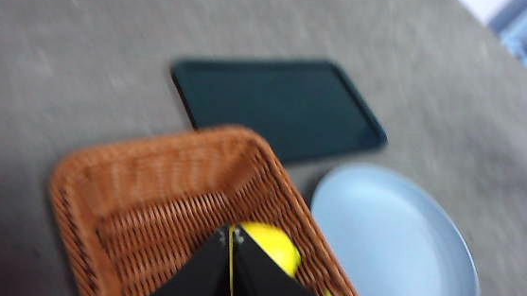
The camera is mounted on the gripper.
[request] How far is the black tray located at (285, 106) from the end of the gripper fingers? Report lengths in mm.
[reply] 423 mm
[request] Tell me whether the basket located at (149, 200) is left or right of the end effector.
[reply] left
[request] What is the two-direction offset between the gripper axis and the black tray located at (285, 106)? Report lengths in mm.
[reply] 68 mm to the right; 63 mm down
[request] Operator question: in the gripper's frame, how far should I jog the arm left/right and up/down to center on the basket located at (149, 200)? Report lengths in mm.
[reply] 73 mm to the left; 103 mm down
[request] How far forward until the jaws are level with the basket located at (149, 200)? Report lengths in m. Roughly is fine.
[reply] 0.23 m
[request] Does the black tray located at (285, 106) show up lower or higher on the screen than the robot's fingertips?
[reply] higher
